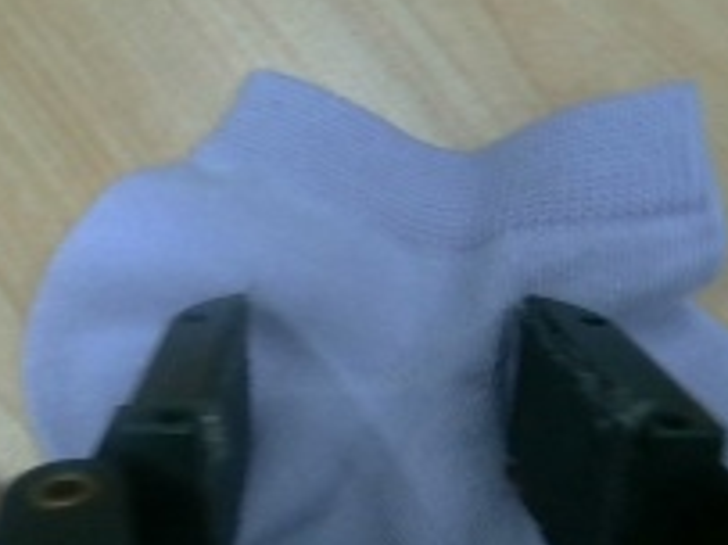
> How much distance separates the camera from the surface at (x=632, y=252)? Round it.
~4 in
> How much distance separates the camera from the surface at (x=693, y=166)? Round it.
~4 in
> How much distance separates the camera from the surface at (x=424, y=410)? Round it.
~4 in
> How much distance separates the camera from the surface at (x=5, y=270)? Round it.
~5 in
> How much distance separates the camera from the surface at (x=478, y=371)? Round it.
~4 in
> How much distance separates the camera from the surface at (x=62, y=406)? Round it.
~4 in
